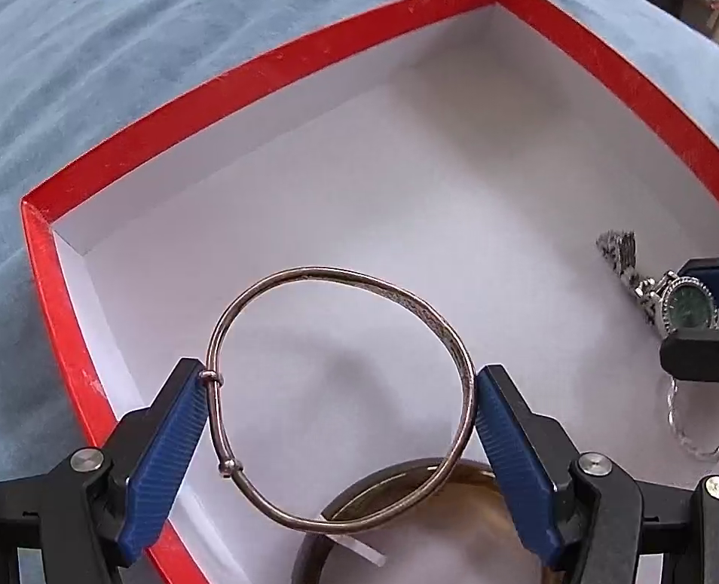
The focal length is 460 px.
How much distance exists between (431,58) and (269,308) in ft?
0.41

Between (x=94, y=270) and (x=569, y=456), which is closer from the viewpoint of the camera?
(x=569, y=456)

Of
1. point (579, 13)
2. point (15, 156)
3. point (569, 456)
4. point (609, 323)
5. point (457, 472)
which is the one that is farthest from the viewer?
point (579, 13)

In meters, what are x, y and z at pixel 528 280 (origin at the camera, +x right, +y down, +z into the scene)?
(0.055, -0.003, 0.144)

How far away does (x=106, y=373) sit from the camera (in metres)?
0.11

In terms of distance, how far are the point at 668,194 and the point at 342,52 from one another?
0.451 ft

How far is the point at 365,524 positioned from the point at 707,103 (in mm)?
256

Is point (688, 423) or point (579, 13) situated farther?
point (579, 13)

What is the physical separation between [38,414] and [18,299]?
43mm

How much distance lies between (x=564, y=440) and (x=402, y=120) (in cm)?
13.1

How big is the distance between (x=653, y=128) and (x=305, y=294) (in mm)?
142

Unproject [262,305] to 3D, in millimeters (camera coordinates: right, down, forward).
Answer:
(-29, 4, 137)

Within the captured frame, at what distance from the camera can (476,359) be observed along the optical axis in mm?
133

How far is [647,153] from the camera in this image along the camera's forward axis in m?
0.15

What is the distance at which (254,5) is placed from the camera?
0.21 m

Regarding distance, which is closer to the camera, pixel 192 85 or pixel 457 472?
pixel 457 472

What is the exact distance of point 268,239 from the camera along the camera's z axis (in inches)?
5.77

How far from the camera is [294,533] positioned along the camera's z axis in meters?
0.11

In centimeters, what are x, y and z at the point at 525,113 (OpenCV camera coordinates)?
(6.9, -7.2, 17.3)

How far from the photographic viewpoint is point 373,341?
0.441 ft

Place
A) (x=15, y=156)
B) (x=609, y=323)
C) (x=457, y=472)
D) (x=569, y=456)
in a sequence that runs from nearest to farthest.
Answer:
(x=569, y=456) → (x=457, y=472) → (x=609, y=323) → (x=15, y=156)

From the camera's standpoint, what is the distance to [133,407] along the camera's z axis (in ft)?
0.38

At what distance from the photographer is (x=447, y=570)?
0.11 metres
